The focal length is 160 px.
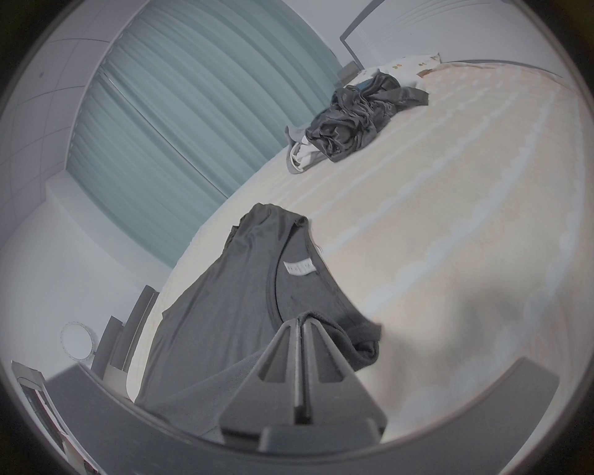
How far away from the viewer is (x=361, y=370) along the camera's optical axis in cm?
8.3

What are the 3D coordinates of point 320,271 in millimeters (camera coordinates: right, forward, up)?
(24, 160, -34)

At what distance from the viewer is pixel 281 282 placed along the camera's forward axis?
0.19 meters

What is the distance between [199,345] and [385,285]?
0.29 metres

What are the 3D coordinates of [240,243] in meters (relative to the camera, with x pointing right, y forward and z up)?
(-0.121, 0.331, -0.012)

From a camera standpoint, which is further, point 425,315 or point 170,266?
point 170,266

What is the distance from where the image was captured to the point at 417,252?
107 mm

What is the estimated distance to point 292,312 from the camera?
0.497 ft

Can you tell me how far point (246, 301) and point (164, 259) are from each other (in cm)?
269.2

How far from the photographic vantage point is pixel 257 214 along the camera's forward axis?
0.38 meters

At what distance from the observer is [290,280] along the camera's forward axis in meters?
0.18

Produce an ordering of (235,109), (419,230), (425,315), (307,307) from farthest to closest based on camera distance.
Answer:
(235,109) → (307,307) → (419,230) → (425,315)

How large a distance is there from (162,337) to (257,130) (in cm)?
159.4

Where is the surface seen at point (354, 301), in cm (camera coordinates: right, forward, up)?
(4.6, 11.9, -5.1)

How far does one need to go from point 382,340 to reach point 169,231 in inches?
95.59

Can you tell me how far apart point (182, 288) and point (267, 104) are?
1526 millimetres

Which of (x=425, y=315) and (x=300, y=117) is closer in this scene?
(x=425, y=315)

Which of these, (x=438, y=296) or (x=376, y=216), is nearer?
(x=438, y=296)

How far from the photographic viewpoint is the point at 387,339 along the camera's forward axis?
0.279 ft

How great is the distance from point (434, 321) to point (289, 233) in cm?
19.5

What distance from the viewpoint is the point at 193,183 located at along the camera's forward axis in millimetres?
1484

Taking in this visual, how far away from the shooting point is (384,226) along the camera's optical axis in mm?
143

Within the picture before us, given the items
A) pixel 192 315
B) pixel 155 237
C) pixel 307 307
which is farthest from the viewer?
pixel 155 237
